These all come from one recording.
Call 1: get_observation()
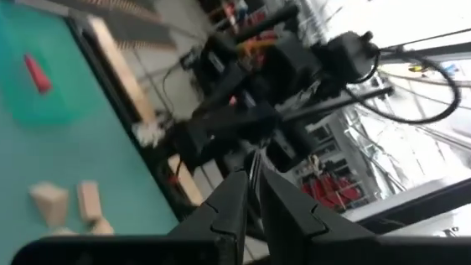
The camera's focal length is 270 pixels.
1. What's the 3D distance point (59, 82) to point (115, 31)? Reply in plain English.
The segment joining point (59, 82) and point (115, 31) has a length of 2318 millimetres.
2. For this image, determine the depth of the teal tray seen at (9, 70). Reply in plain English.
The teal tray seen at (9, 70) lies at roughly 389 millimetres from the camera.
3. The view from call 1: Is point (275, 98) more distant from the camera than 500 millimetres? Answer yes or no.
No.
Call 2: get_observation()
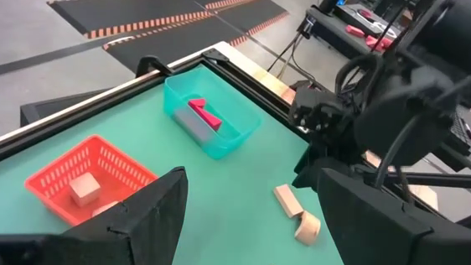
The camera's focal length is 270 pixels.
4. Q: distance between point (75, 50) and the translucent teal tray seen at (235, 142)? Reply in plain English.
As the crow flies, point (75, 50) to the translucent teal tray seen at (235, 142) is 1696 millimetres.
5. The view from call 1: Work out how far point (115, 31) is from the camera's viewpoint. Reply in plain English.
Point (115, 31) is at a depth of 2508 millimetres.
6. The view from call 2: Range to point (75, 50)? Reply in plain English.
From the look of it, point (75, 50) is 1732 millimetres from the camera.
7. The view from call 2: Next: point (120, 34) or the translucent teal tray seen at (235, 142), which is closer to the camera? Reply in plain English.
Depth-wise, of point (120, 34) and the translucent teal tray seen at (235, 142), the nearer is the translucent teal tray seen at (235, 142).
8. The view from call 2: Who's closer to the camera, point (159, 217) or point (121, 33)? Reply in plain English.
Point (159, 217) and point (121, 33) differ in depth, and the closer of them is point (159, 217).
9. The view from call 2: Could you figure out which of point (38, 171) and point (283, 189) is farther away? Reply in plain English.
In terms of distance to the camera, between point (38, 171) and point (283, 189) the larger belongs to point (283, 189).
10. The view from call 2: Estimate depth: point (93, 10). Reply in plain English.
The scene depth at point (93, 10) is 2095 millimetres.
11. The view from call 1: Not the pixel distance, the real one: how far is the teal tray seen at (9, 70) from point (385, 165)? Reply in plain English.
In the real scene, the teal tray seen at (9, 70) and point (385, 165) are separated by 4627 millimetres, point to point.
